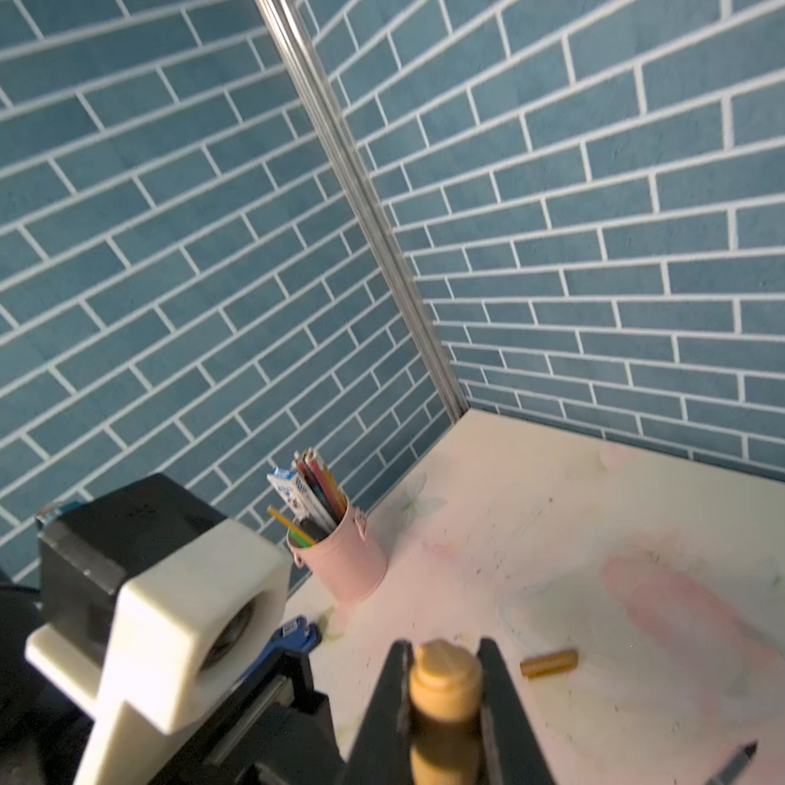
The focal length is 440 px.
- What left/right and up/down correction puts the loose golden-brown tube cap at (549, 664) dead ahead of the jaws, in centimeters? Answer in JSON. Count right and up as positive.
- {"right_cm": 11.2, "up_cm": -32.0}
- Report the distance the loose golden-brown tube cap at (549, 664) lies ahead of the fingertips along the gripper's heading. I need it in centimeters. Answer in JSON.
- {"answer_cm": 22.4}
